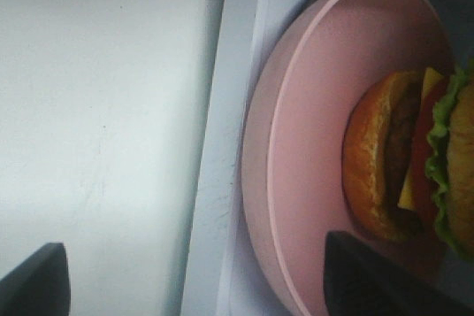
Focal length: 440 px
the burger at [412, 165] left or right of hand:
right
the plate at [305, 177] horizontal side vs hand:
right
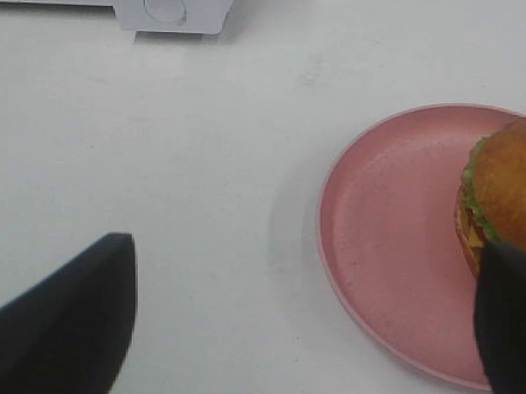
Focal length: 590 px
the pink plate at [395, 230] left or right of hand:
right
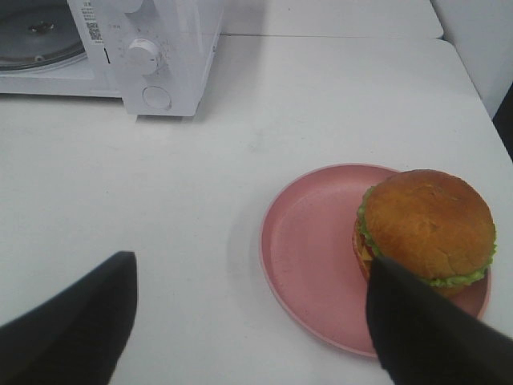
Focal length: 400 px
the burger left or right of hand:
right
